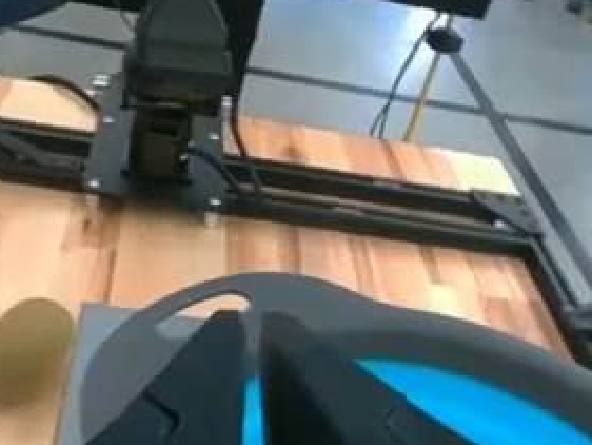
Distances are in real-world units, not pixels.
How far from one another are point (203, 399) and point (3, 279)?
0.468 metres

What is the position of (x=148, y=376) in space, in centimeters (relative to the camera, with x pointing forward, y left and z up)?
(18.0, 4.0, -4.1)

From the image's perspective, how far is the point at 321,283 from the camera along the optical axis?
0.230m

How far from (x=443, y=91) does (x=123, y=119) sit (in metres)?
2.626

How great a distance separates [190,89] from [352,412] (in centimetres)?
49.8

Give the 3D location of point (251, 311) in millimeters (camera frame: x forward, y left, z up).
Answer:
(211, 14, -27)

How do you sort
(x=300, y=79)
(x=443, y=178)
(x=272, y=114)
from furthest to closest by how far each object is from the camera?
(x=300, y=79), (x=272, y=114), (x=443, y=178)

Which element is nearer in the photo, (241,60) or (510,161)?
(241,60)

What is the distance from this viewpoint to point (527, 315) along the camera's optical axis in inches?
24.77

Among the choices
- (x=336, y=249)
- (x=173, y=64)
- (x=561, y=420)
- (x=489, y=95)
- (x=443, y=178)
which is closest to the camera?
(x=561, y=420)

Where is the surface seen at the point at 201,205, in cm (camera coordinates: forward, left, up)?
(60.0, 8.5, 1.5)

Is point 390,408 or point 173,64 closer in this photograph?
point 390,408

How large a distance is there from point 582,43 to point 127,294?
13.385ft

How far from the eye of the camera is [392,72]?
3121mm

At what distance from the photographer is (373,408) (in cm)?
7.3

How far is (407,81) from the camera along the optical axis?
309.7 cm

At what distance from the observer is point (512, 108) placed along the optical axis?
3144mm

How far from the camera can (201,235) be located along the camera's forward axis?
59.1 centimetres

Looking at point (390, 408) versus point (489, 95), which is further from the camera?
point (489, 95)

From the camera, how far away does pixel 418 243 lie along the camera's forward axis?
0.669m

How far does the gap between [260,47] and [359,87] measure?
0.475 metres

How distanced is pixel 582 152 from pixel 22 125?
2748 millimetres

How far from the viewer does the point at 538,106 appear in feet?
10.587
